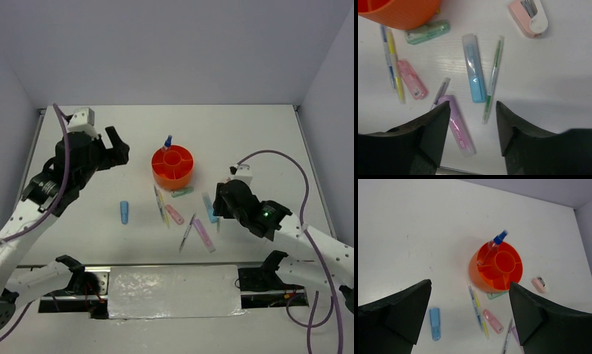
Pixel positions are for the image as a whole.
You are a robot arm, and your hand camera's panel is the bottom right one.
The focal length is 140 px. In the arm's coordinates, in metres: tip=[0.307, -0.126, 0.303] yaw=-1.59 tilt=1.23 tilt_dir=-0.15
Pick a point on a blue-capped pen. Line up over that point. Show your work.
Blue-capped pen: at (491, 246)
Spot straight below the gripper: (436, 303)
Error right in the picture: about 0.122 m
Error up in the picture: about 0.152 m
Picture right, in the arm's axes = (cos(yaw), sin(yaw)) = (cos(-1.59), sin(-1.59)) = (-0.019, -1.000)
Picture up, in the arm's axes = (-sin(yaw), cos(yaw)) = (1.000, -0.019)
Move = error right * picture right + error up * picture up = 0.122 * (-0.019, -1.000) + 0.152 * (1.000, -0.019) = (0.150, -0.125) m
Target = tip + move = (0.307, -0.126) + (0.150, -0.125) = (0.457, -0.251) m
Distance to move = sqrt(0.150^2 + (-0.125)^2) = 0.195 m
Lined up before the move (within 0.02 m)? 0.195 >= 0.02, so no
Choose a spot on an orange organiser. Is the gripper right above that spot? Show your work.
Orange organiser: at (496, 267)
Spot straight below the gripper: (436, 303)
Error right in the picture: about 0.129 m
Error up in the picture: about 0.089 m
Picture right, in the arm's axes = (cos(yaw), sin(yaw)) = (cos(-1.59), sin(-1.59)) = (-0.019, -1.000)
Picture up, in the arm's axes = (-sin(yaw), cos(yaw)) = (1.000, -0.019)
Move = error right * picture right + error up * picture up = 0.129 * (-0.019, -1.000) + 0.089 * (1.000, -0.019) = (0.087, -0.131) m
Target = tip + move = (0.307, -0.126) + (0.087, -0.131) = (0.394, -0.257) m
Distance to move = sqrt(0.087^2 + (-0.131)^2) = 0.157 m
Lined up (within 0.02 m)? 0.157 >= 0.02, so no
